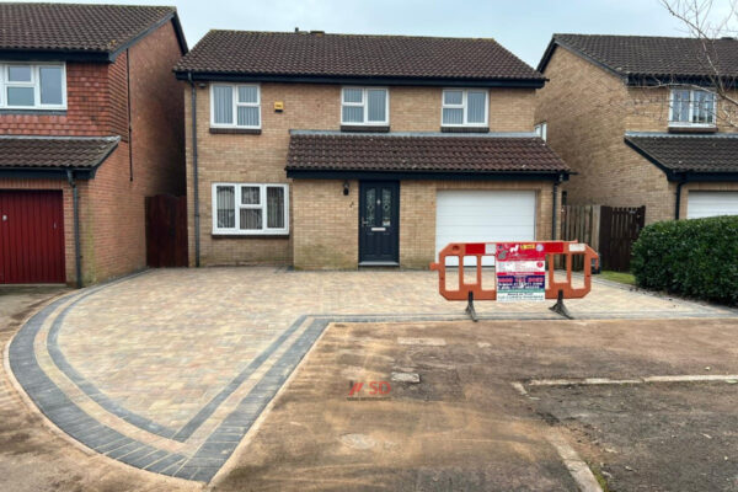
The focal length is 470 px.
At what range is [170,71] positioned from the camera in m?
16.8

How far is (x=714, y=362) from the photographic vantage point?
18.4 ft

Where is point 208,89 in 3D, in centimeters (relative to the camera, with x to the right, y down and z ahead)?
(-498, -486, 1452)

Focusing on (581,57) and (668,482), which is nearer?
(668,482)

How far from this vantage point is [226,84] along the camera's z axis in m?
14.6

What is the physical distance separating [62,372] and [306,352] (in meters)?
2.71

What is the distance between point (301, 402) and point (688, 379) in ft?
13.4

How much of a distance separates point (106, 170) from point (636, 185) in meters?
15.2

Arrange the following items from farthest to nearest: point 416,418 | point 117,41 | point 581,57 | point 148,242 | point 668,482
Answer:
1. point 581,57
2. point 148,242
3. point 117,41
4. point 416,418
5. point 668,482

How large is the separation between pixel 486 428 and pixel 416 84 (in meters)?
12.8

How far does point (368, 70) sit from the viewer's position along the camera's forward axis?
14844mm

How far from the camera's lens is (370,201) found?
1368 centimetres

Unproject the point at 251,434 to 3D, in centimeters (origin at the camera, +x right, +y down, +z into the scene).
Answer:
(-93, 149, 369)

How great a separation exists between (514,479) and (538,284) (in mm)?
5239

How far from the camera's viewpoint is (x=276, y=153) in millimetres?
14812

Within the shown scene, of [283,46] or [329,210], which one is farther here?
[283,46]

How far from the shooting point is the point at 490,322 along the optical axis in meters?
7.51

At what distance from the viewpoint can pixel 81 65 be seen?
1178 cm

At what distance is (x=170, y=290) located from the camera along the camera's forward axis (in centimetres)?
1022

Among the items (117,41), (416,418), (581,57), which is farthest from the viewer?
(581,57)

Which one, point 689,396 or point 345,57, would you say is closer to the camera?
point 689,396

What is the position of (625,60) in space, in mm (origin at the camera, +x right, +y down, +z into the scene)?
(8940, -6453, 16328)

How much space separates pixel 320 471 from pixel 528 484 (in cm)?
136
